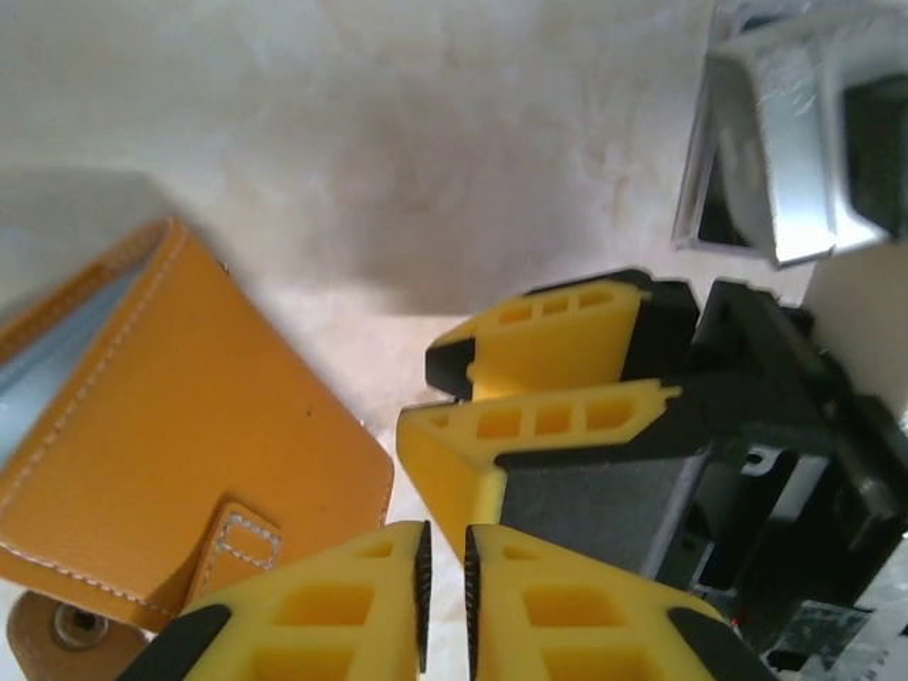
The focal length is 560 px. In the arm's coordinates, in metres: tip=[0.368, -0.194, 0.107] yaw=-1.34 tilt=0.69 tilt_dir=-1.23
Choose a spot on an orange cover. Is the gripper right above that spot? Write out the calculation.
Orange cover: at (187, 443)
Going straight down, the gripper lands at: (281, 401)
Gap right in the image ≈ -0.027 m
Gap up in the image ≈ 0.005 m, after correcting for the viewing angle (in raw pixels, the point is below the landing spot)
Image right, in the arm's axes = (cos(yaw), sin(yaw)) = (cos(-1.34), sin(-1.34)) = (0.229, -0.973)
Image up, in the arm's axes = (-sin(yaw), cos(yaw)) = (0.973, 0.229)
Move = gap right × image right + gap up × image up = -0.027 × (0.229, -0.973) + 0.005 × (0.973, 0.229) = (-0.001, 0.027) m
Target = tip + move = (0.368, -0.194) + (-0.001, 0.027) = (0.367, -0.167) m
Length of the move = √((-0.001)² + 0.027²) = 0.027 m
Lined up (within 0.02 m)? 0.027 ≥ 0.02, so no
